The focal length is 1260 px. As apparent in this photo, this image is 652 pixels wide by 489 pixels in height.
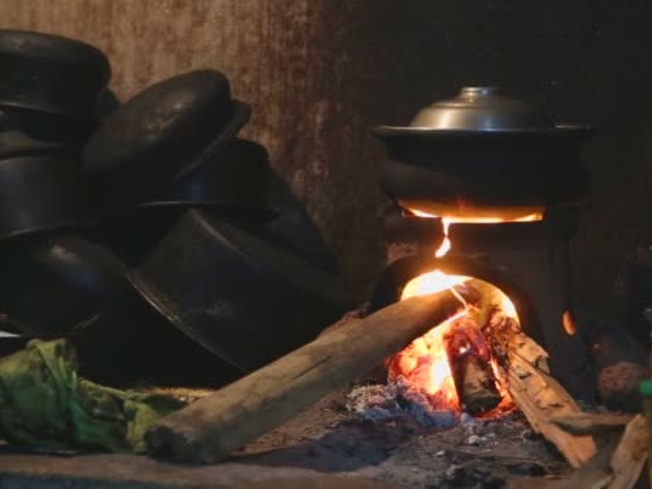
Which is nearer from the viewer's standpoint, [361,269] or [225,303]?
[225,303]

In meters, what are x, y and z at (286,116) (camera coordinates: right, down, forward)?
(-0.21, -0.67, 6.58)

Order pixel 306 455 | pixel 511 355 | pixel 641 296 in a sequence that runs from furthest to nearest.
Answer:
1. pixel 641 296
2. pixel 511 355
3. pixel 306 455

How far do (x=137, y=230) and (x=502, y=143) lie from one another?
189 centimetres

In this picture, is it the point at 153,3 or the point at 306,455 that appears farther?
the point at 153,3

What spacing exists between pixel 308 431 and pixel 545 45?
259 centimetres

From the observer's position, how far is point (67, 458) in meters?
4.07

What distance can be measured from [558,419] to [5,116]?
325 cm

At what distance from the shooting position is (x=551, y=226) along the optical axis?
519cm

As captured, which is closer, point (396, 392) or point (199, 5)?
point (396, 392)

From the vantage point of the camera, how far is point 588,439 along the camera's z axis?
4116 millimetres

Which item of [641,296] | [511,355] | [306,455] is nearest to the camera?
[306,455]

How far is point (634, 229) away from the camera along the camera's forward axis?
6197mm

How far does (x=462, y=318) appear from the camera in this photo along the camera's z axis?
204 inches

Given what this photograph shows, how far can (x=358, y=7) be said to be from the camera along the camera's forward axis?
21.0 feet

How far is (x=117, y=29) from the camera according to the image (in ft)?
22.3

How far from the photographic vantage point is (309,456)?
4189 millimetres

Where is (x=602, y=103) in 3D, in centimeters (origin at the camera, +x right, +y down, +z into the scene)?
(136, -69, 616)

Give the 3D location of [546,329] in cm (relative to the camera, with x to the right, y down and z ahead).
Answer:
(90, 35, 514)

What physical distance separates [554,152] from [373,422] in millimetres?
1333

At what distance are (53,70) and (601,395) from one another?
308 cm

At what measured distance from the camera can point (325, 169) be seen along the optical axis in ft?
21.5

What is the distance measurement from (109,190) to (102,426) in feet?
6.14
